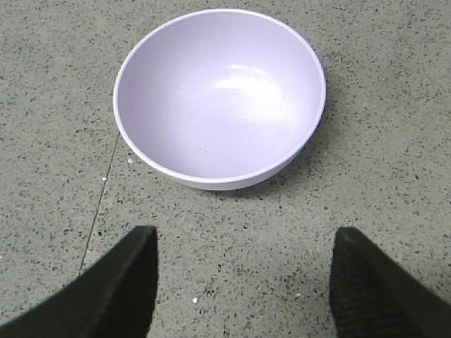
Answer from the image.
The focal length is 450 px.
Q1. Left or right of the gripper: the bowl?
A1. Left

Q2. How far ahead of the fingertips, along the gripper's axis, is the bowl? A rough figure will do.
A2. Approx. 229 millimetres

